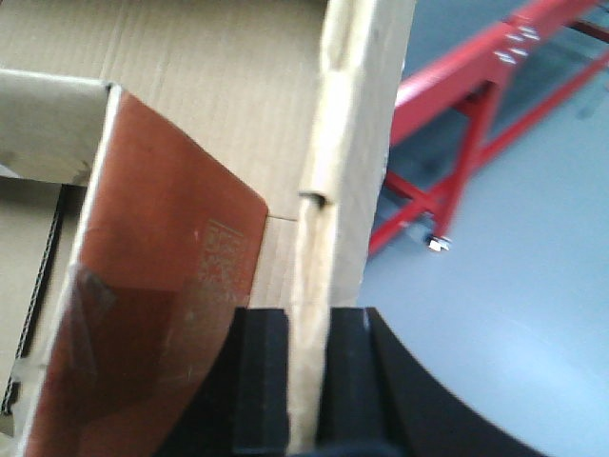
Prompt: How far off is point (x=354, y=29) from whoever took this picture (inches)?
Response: 4.4 inches

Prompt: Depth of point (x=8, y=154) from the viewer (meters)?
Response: 0.202 meters

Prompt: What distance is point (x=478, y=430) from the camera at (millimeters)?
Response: 67 millimeters

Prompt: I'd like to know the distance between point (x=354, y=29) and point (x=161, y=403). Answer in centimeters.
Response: 14.6 centimeters

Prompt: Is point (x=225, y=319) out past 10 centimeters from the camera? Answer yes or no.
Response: yes

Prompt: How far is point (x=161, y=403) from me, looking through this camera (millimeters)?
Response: 177 millimeters

